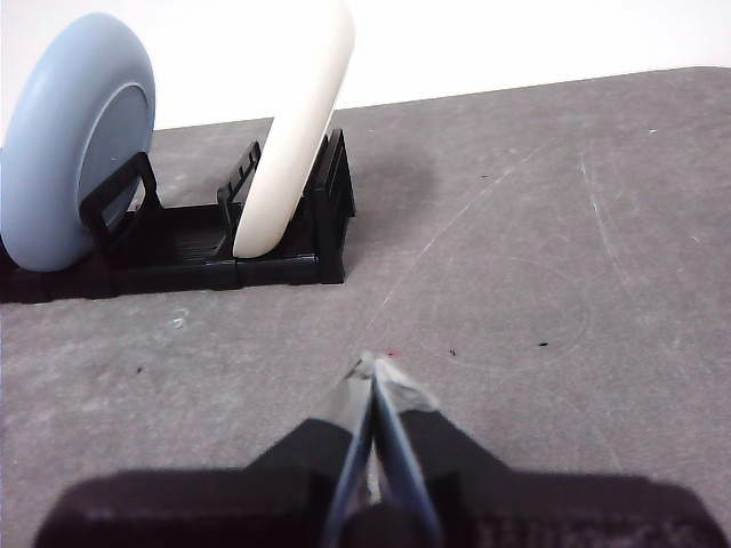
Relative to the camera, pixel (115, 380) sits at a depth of 31.9 cm.
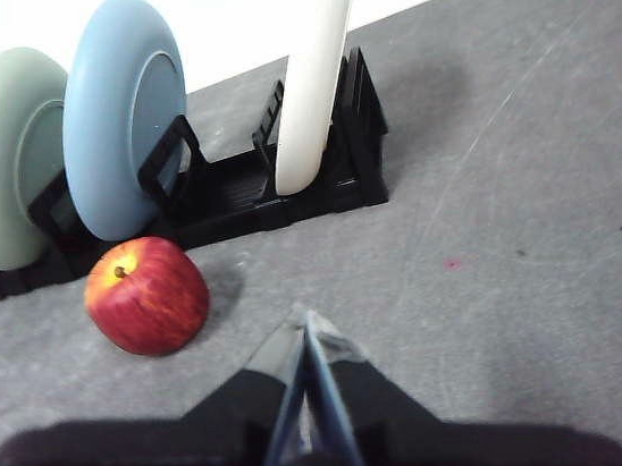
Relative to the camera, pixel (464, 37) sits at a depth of 54.5 cm.
